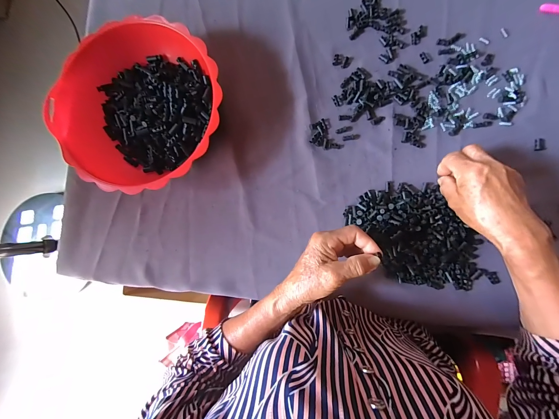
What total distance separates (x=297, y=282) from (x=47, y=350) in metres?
1.601

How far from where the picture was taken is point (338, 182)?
1.233ft

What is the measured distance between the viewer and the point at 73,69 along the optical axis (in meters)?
0.356

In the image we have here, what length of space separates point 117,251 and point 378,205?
1.385ft

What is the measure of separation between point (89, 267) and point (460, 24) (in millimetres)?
692

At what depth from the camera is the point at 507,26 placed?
363 millimetres

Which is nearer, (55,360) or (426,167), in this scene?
(426,167)

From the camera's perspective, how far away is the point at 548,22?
0.358m

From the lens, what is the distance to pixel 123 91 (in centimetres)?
37.7

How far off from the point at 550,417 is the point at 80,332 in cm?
180.7

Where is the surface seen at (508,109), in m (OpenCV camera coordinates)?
(0.327, -0.143, 0.356)

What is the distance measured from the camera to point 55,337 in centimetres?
122.6

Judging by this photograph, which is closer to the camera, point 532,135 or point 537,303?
point 537,303

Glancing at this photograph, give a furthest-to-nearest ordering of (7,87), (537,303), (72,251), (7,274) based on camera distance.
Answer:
(7,87), (7,274), (72,251), (537,303)

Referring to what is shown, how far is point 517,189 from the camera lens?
273 mm

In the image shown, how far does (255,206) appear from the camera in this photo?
0.387m

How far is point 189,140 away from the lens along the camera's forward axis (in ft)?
1.161

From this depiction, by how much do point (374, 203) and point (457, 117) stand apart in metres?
0.173

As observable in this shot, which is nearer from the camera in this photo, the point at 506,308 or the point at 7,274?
the point at 506,308

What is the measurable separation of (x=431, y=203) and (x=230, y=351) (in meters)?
0.328

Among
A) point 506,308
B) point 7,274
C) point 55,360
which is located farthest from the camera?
point 55,360

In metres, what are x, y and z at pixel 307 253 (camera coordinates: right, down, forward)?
(0.031, 0.050, 0.279)

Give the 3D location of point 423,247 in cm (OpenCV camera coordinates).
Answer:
(19.9, 5.2, 34.4)
